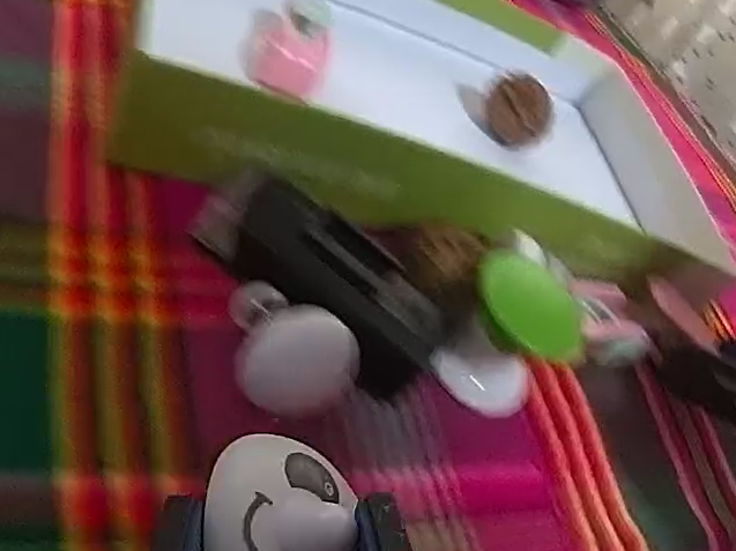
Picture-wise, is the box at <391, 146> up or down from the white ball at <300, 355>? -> Up
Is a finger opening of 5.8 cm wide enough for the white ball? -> Yes
